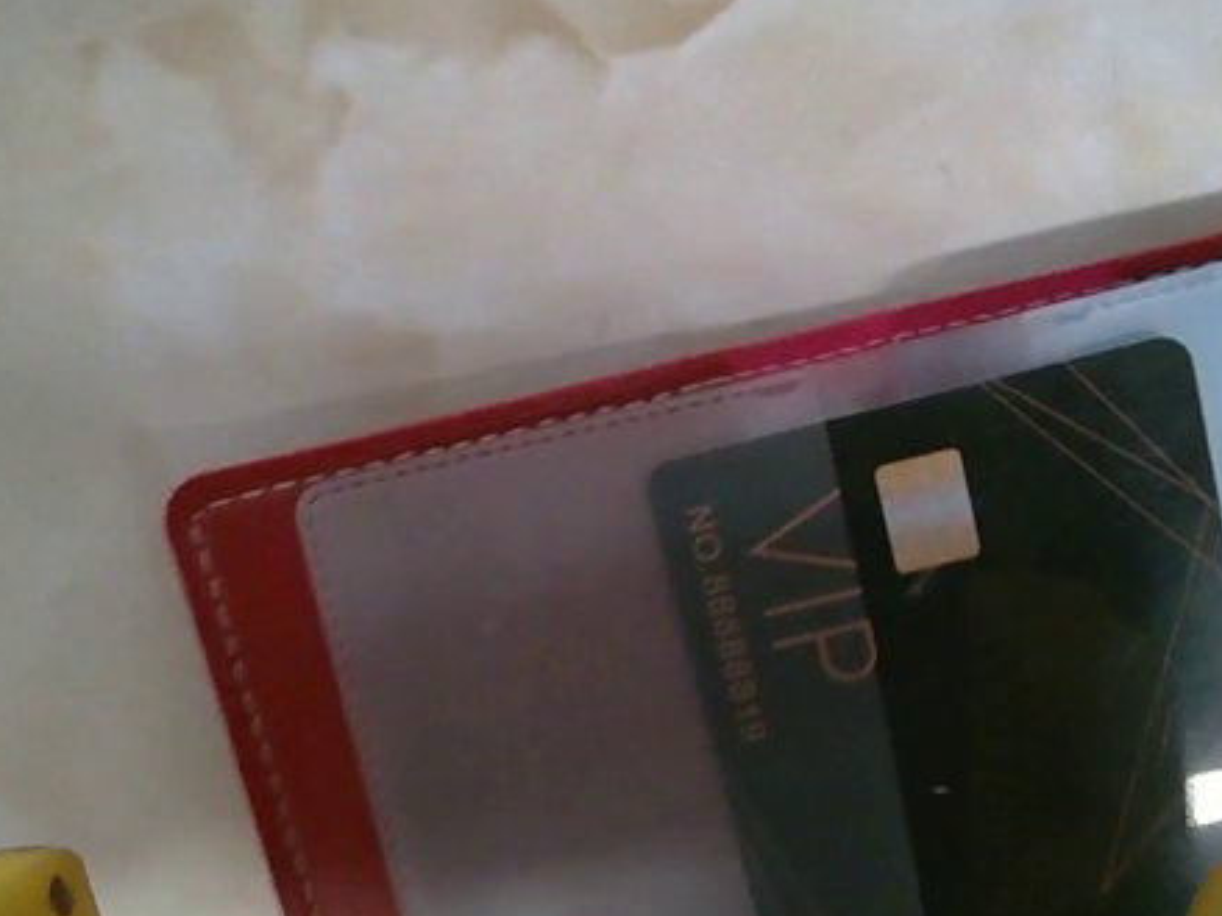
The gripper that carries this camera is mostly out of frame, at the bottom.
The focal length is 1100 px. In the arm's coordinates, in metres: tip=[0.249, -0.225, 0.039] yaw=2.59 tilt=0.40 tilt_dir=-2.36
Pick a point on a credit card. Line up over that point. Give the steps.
Credit card: pixel (986, 755)
Going straight down, the gripper lands at: (622, 831)
Gap right in the image ≈ 0.037 m
Gap up in the image ≈ 0.008 m
Image right, in the arm's axes = (cos(yaw), sin(yaw)) = (cos(2.59), sin(2.59)) = (-0.852, 0.524)
Image up, in the arm's axes = (-sin(yaw), cos(yaw)) = (-0.524, -0.852)
Move = gap right · image right + gap up · image up = 0.037 · (-0.852, 0.524) + 0.008 · (-0.524, -0.852) = (-0.036, 0.013) m
Goal = tip + move = (0.249, -0.225) + (-0.036, 0.013) = (0.213, -0.212) m
Length of the move = √((-0.036)² + 0.013²) = 0.038 m
Lined up to begin with (within 0.02 m)? 0.038 ≥ 0.02, so no
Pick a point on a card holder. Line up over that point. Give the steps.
Card holder: pixel (260, 697)
Going straight down, the gripper lands at: (622, 831)
Gap right in the image ≈ -0.037 m
Gap up in the image ≈ 0.014 m
Image right, in the arm's axes = (cos(yaw), sin(yaw)) = (cos(2.59), sin(2.59)) = (-0.852, 0.524)
Image up, in the arm's axes = (-sin(yaw), cos(yaw)) = (-0.524, -0.852)
Move = gap right · image right + gap up · image up = -0.037 · (-0.852, 0.524) + 0.014 · (-0.524, -0.852) = (0.024, -0.031) m
Goal = tip + move = (0.249, -0.225) + (0.024, -0.031) = (0.273, -0.256) m
Length of the move = √(0.024² + (-0.031)²) = 0.039 m
Lined up to begin with (within 0.02 m)? 0.039 ≥ 0.02, so no
